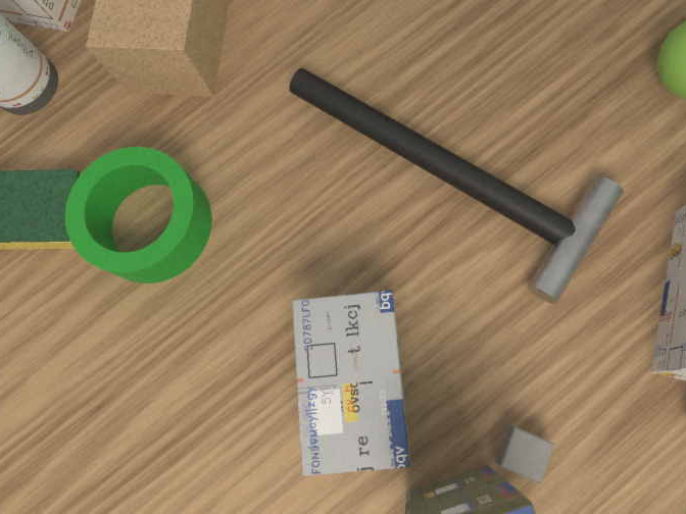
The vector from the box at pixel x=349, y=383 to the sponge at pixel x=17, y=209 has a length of 33.5 centimetres.
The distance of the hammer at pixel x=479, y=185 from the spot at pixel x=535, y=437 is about 20.4 centimetres.
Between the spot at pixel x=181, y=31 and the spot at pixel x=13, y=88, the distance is 17.3 centimetres.
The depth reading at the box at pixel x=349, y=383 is 41.8 centimetres.
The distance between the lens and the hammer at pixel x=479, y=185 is 49.7 centimetres.
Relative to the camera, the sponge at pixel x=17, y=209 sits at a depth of 53.1 centimetres.
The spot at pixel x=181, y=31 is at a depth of 49.9 centimetres.
